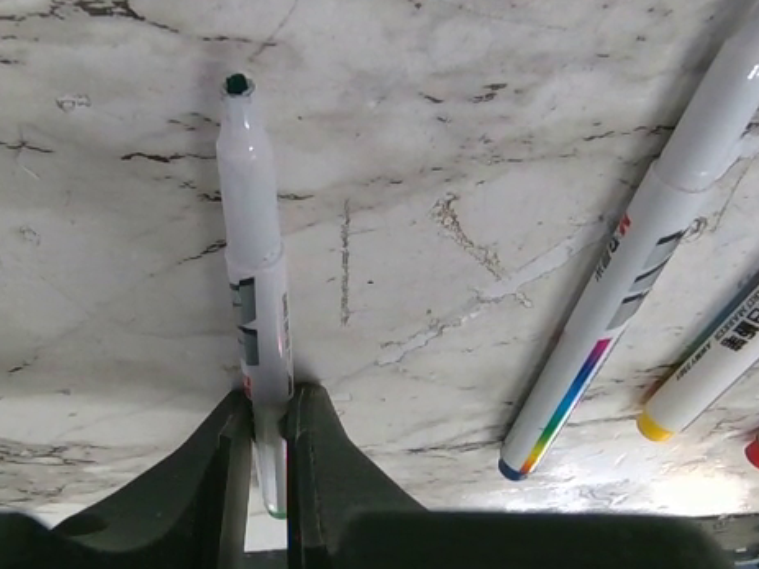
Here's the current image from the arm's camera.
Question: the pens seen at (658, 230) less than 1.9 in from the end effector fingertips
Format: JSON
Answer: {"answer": false}

